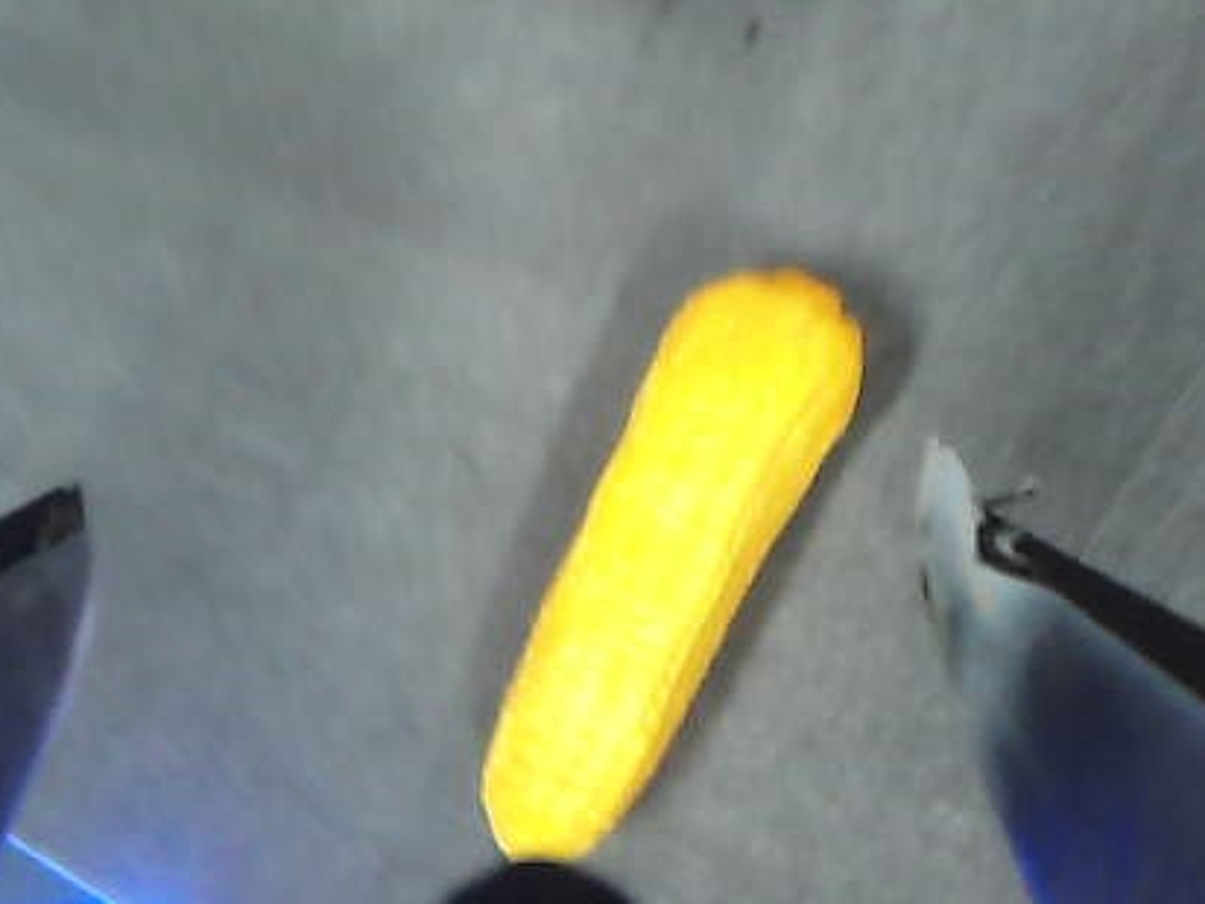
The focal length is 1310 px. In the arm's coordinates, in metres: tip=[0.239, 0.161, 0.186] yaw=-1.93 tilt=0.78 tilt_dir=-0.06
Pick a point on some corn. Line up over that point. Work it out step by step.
Corn: pixel (744, 405)
Going straight down, the gripper lands at: (717, 646)
Offset right in the image ≈ 0.010 m
Offset up in the image ≈ 0.047 m
Image right, in the arm's axes = (cos(yaw), sin(yaw)) = (cos(-1.93), sin(-1.93)) = (-0.352, -0.936)
Image up, in the arm's axes = (-sin(yaw), cos(yaw)) = (0.936, -0.352)
Move = offset right × image right + offset up × image up = 0.010 × (-0.352, -0.936) + 0.047 × (0.936, -0.352) = (0.040, -0.026) m
New position = tip + move = (0.239, 0.161) + (0.040, -0.026) = (0.279, 0.135) m
Distance to move = √(0.040² + (-0.026)²) = 0.048 m
Already lined up (within 0.02 m)? 0.048 ≥ 0.02, so no
